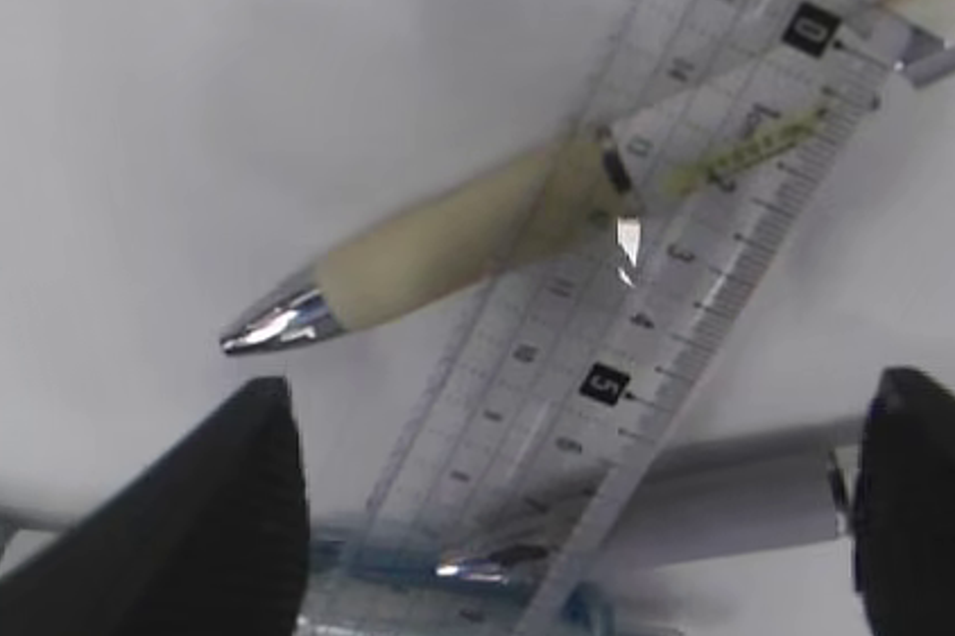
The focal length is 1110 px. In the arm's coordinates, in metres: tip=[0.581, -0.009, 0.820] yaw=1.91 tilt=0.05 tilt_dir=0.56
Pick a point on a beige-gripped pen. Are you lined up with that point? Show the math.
Beige-gripped pen: pixel (449, 241)
Spot straight below the gripper: (572, 335)
Gap right in the image: about -0.014 m
Gap up in the image: about 0.010 m
Image right, in the arm's axes = (cos(yaw), sin(yaw)) = (cos(1.91), sin(1.91)) = (-0.333, 0.943)
Image up, in the arm's axes = (-sin(yaw), cos(yaw)) = (-0.943, -0.333)
Move = gap right * image right + gap up * image up = -0.014 * (-0.333, 0.943) + 0.010 * (-0.943, -0.333) = (-0.005, -0.017) m
Goal = tip + move = (0.581, -0.009) + (-0.005, -0.017) = (0.576, -0.026) m
Distance to move = sqrt((-0.005)^2 + (-0.017)^2) = 0.018 m
Lined up (within 0.02 m)? 0.018 < 0.02, so yes
